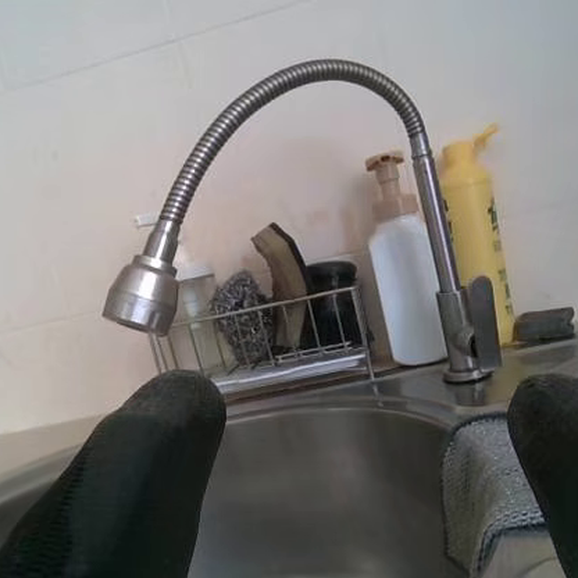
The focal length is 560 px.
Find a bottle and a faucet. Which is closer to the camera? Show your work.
Bottle: at (398, 243), depth: about 48.3 cm
Faucet: at (141, 302), depth: about 31.8 cm
Compare the depths: 31.8 < 48.3
Closer: faucet
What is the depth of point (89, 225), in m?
0.57
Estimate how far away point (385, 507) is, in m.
0.44
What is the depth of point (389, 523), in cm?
43.4
